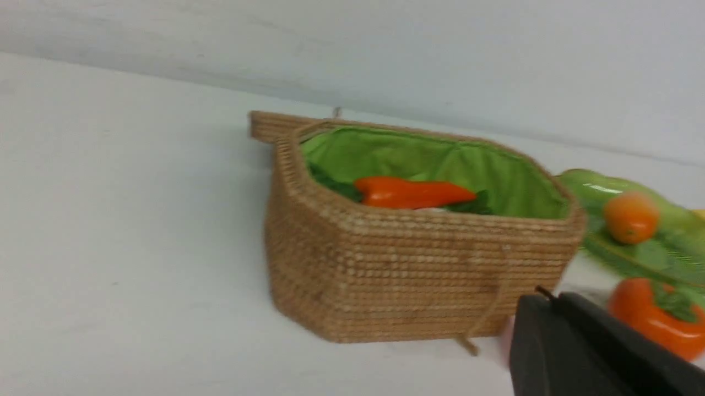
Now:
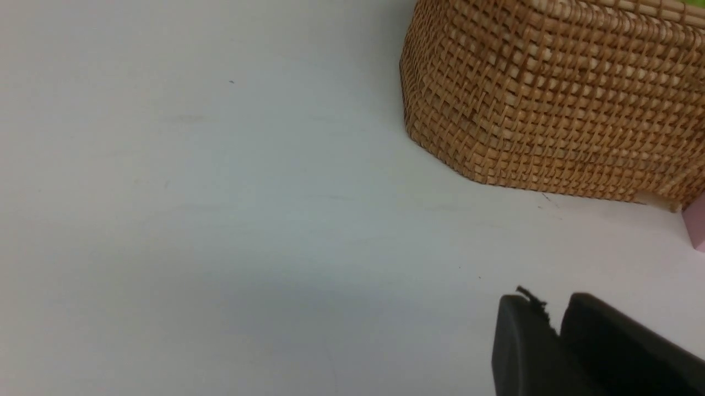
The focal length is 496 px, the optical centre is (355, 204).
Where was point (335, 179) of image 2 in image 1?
[212, 365]
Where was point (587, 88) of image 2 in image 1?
[395, 272]
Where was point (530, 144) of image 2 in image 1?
[366, 312]
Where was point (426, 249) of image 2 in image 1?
out of view
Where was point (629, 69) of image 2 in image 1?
[420, 257]
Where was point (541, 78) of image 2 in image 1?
[360, 271]
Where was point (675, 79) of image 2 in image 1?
[454, 259]
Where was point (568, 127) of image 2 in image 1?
[390, 297]
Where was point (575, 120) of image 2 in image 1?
[393, 292]
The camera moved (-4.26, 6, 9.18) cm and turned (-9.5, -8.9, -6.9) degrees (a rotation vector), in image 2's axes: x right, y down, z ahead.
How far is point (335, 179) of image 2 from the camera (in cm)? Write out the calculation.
Same point in image 1: (212, 365)
Lens distortion: small
With the camera's turn undone = (212, 365) rotated by (9.5, 8.9, 6.9) degrees = (284, 262)
Shift in y = 262 - 179 = 83 px
Pixels from centre = 262 - 204 = 58 px
Depth = (focal length * move down - pixels from centre * move ahead) / shift = (496 * 6 - 58 * 9.18) / 83 = (2976 - 532.44) / 83 = 2443.56 / 83 = 29.4 cm
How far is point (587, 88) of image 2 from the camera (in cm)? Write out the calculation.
Same point in image 1: (395, 272)
Lens distortion: small
With the camera's turn undone = (395, 272) rotated by (9.5, 8.9, 6.9) degrees = (470, 199)
Shift in x = 470 - 587 = -117 px
Pixels from centre = 470 - 355 = 115 px
Depth = (focal length * move right - pixels from centre * move ahead) / shift = (496 * (-4.26) - 115 * 9.18) / (-117) = (-2112.96 - 1055.7) / (-117) = -3168.66 / (-117) = 27.1 cm
